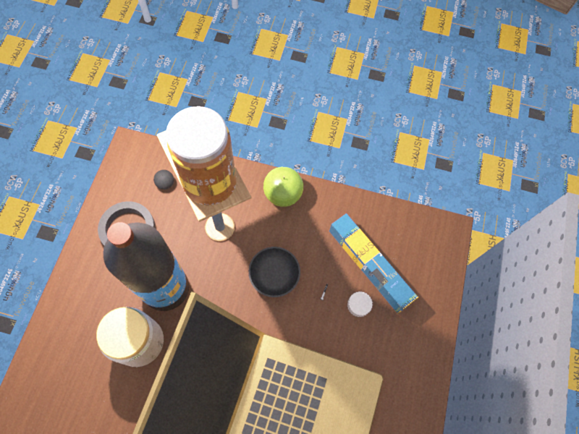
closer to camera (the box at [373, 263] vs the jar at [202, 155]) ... the jar
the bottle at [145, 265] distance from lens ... 69.7 centimeters
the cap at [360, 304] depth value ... 92.3 centimeters
